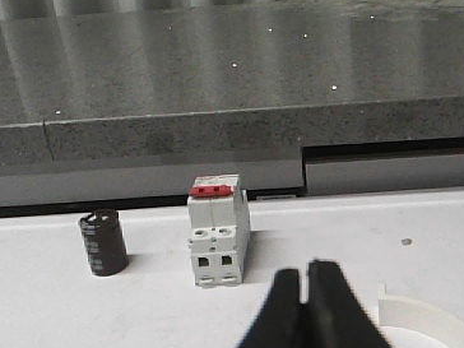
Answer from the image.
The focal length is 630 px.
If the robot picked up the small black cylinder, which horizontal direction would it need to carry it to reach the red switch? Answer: right
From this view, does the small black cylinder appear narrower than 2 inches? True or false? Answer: true
